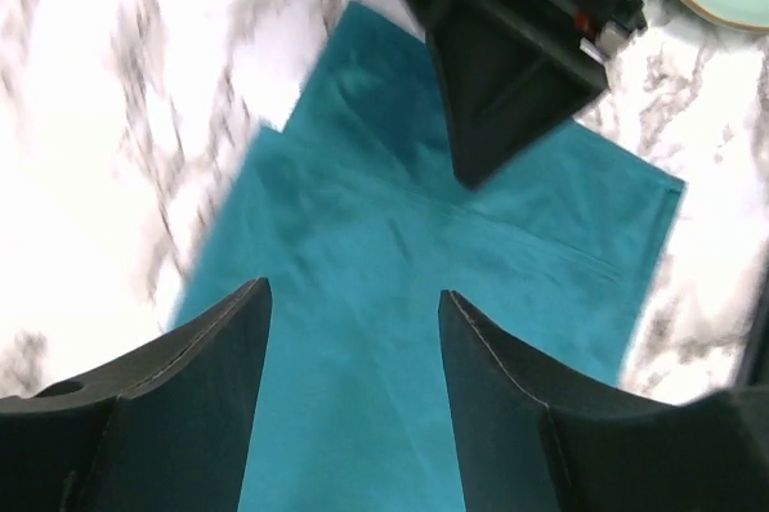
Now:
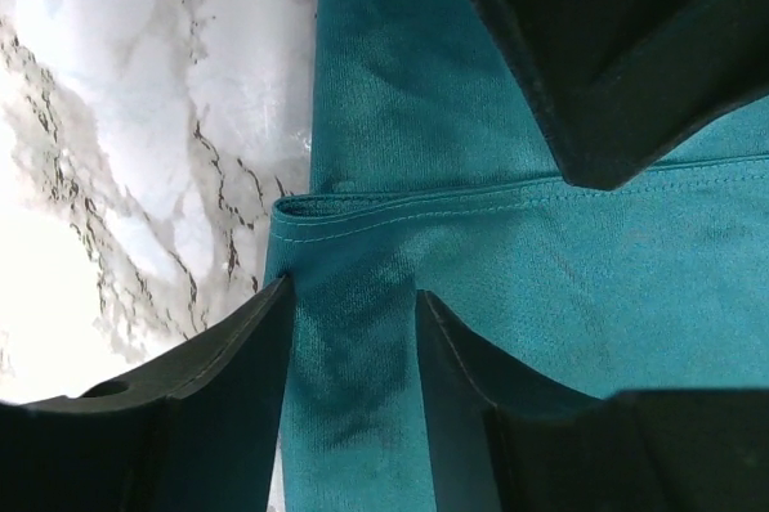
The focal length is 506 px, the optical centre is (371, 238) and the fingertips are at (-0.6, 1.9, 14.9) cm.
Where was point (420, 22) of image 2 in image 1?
[376, 79]
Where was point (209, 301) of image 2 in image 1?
[188, 174]
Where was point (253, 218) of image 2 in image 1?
[237, 140]
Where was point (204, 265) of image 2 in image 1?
[194, 152]
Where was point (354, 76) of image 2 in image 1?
[329, 90]
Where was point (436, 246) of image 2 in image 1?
[337, 197]
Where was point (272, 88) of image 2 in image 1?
[281, 75]
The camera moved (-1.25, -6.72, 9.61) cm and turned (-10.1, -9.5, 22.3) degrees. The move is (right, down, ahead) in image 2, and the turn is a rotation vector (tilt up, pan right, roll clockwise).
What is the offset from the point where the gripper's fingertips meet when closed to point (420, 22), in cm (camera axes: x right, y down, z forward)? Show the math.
Same point in image 1: (376, 79)
Lens distortion: small
Corrected for the turn = (376, 79) rotated by (10.1, 9.5, -22.3) degrees = (378, -31)
Shift in y = -31 - 22 = -53 px
Pixels from centre = -31 - 238 = -269 px
Depth = (focal length * move down - pixels from centre * move ahead) / shift = (506 * (-6.72) - (-269) * 9.61) / (-53) = (-3400.32 - (-2585.09)) / (-53) = -815.23 / (-53) = 15.4 cm
Right of the camera = (x - centre x) * depth / focal length = (420 - 371) * 15.4 / 506 = 1.5 cm
Down from the camera = (y - centre y) * depth / focal length = (22 - 238) * 15.4 / 506 = -6.6 cm
From the fingertips = (right, down, depth) - fingertips = (1.5, -6.6, 15.4) - (-0.6, 1.9, 14.9) = (2.1, -8.5, 0.5) cm
Between the fingers? no
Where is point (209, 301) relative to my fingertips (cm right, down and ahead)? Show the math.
Same point in image 1: (188, 174)
Lens distortion: small
Corrected for the turn = (188, 174) rotated by (10.1, 9.5, -22.3) degrees = (246, 146)
Shift in y = 146 - 301 = -155 px
Pixels from centre = 146 - 238 = -92 px
Depth = (focal length * move down - pixels from centre * move ahead) / shift = (506 * (-6.72) - (-92) * 9.61) / (-155) = (-3400.32 - (-884.12)) / (-155) = -2516.2 / (-155) = 16.2 cm
Right of the camera = (x - centre x) * depth / focal length = (209 - 371) * 16.2 / 506 = -5.2 cm
Down from the camera = (y - centre y) * depth / focal length = (301 - 238) * 16.2 / 506 = 2.0 cm
From the fingertips = (right, down, depth) - fingertips = (-5.2, 2.0, 16.2) - (-0.6, 1.9, 14.9) = (-4.6, 0.1, 1.3) cm
Between the fingers? maybe
